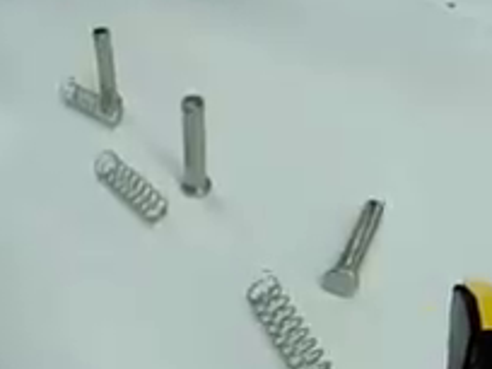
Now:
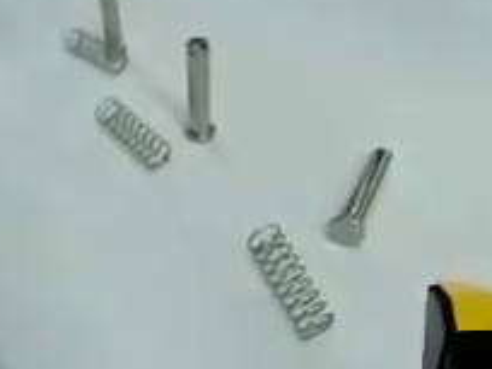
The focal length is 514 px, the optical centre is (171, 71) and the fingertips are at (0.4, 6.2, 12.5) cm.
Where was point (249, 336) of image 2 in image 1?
out of view
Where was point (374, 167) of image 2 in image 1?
[367, 218]
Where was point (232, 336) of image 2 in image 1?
out of view
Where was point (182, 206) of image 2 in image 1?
[178, 261]
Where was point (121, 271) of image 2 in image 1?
[120, 324]
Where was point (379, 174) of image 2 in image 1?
[373, 225]
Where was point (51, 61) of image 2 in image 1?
[48, 113]
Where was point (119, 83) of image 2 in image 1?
[115, 136]
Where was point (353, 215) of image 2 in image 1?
[347, 266]
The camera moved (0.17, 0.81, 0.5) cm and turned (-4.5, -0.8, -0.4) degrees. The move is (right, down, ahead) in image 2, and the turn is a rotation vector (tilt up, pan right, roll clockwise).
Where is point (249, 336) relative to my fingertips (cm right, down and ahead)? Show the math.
In image 1: out of view, so can't triangulate
Depth by eye ≈ 18.1 cm
Right of the camera ≈ 3.1 cm
Down from the camera ≈ 10.4 cm
From the fingertips = (right, down, depth) - fingertips = (3.1, 10.4, 18.1) - (0.4, 6.2, 12.5) = (2.7, 4.2, 5.6) cm
Is that point where the fingertips would close? no
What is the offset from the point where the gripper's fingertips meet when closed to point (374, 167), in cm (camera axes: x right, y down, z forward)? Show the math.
In image 1: (367, 218)
Lens distortion: too large to triangulate
Depth by eye ≈ 24.0 cm
Right of the camera ≈ 10.2 cm
Down from the camera ≈ 4.9 cm
From the fingertips = (right, down, depth) - fingertips = (10.2, 4.9, 24.0) - (0.4, 6.2, 12.5) = (9.8, -1.3, 11.5) cm
Is that point where the fingertips would close? no
